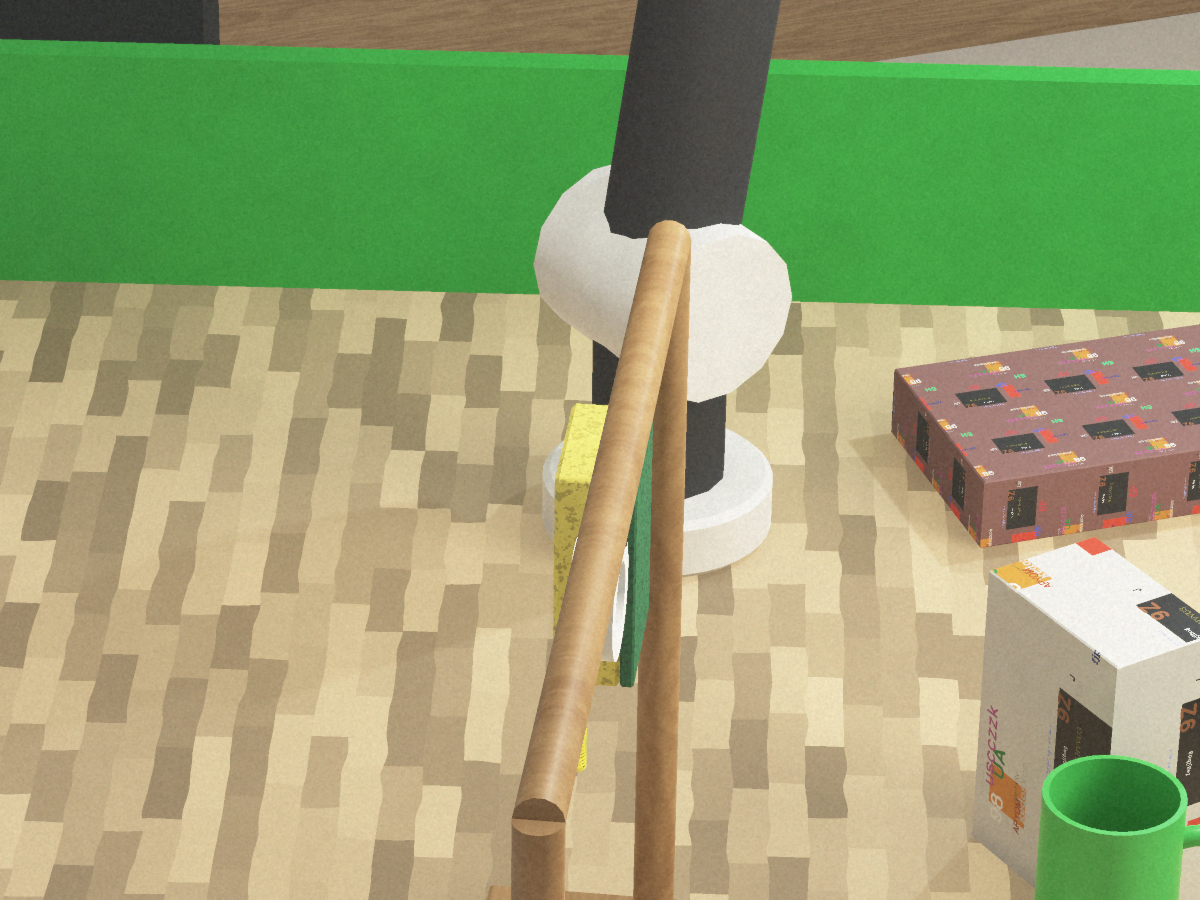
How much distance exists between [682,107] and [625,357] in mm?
497

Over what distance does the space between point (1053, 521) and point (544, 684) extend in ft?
2.866

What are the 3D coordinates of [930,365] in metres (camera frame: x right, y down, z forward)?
(0.185, -0.047, 2.672)

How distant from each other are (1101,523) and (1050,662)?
0.371m

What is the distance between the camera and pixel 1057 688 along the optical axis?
223.7cm

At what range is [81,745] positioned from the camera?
239.8 cm

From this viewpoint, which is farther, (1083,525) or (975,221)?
(975,221)

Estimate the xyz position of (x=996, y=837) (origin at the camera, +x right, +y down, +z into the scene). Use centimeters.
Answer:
(19.3, 18.9, 231.8)

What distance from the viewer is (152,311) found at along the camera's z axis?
2.803 m

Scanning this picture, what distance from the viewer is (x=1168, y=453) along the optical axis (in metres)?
2.589

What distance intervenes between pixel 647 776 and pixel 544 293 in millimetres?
412

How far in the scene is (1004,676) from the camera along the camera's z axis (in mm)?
2274

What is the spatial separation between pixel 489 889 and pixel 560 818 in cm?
59.8

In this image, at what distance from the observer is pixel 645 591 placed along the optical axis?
2.069 m

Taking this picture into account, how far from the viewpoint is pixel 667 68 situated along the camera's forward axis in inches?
96.13

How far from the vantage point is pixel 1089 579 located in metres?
2.256

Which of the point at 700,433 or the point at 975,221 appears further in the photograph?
the point at 975,221

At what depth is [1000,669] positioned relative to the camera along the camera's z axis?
2276mm

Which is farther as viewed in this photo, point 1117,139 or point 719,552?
point 1117,139

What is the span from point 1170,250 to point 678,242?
0.800 m

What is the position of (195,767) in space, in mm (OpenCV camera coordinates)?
(-202, 159, 2382)
